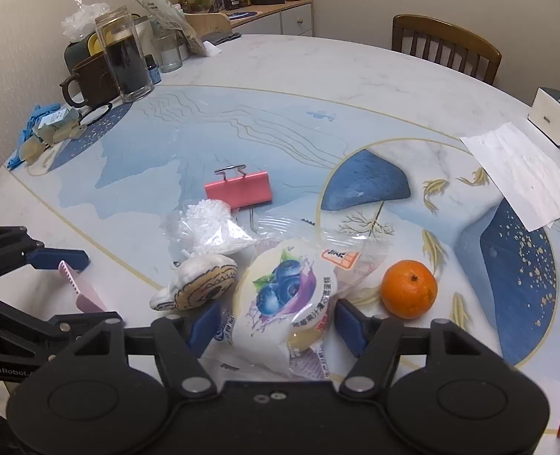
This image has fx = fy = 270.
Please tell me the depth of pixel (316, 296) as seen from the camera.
11.8 centimeters.
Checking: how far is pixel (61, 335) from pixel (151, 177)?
18.9 centimeters.
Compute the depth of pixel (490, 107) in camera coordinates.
32.9 centimeters.
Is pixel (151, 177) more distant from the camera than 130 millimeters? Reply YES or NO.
YES.
